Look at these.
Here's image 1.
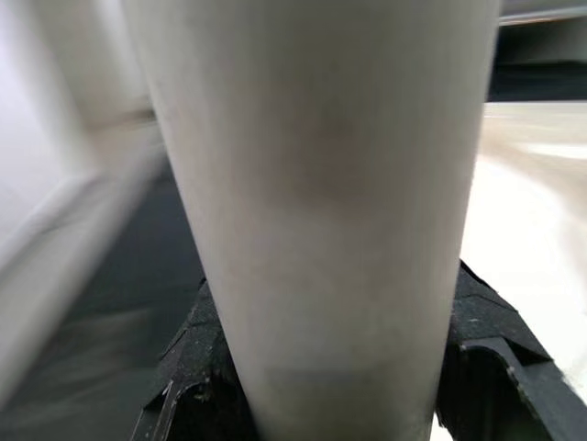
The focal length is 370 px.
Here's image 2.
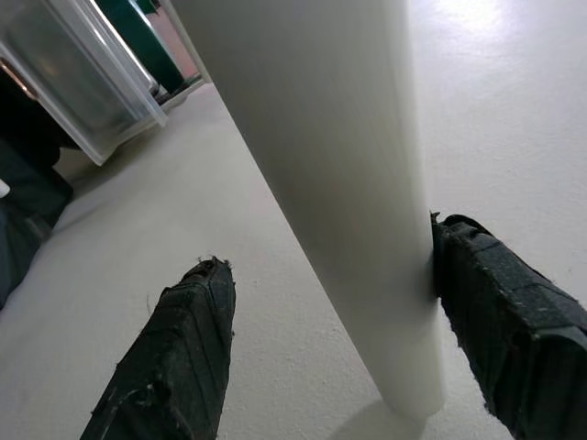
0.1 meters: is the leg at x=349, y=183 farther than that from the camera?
nope
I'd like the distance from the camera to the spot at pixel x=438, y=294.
0.095 meters
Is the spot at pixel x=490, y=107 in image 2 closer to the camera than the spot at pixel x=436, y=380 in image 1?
nope
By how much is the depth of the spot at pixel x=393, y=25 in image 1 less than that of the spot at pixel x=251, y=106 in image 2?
0.022 meters
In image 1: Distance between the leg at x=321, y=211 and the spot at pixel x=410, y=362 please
0.028 meters
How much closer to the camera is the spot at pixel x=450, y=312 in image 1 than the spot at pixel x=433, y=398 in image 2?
0.061 meters
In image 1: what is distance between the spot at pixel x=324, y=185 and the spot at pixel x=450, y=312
0.032 meters
